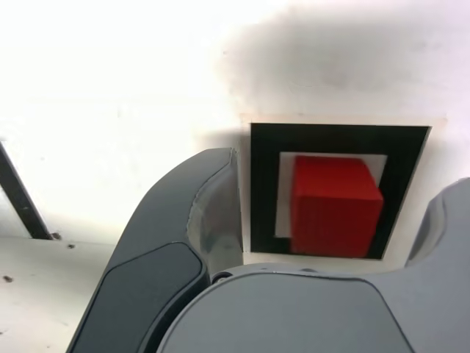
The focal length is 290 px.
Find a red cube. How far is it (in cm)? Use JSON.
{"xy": [336, 200], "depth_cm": 14.2}
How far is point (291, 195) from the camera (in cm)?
18.2
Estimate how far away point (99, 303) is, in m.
0.063
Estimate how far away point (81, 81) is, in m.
0.163
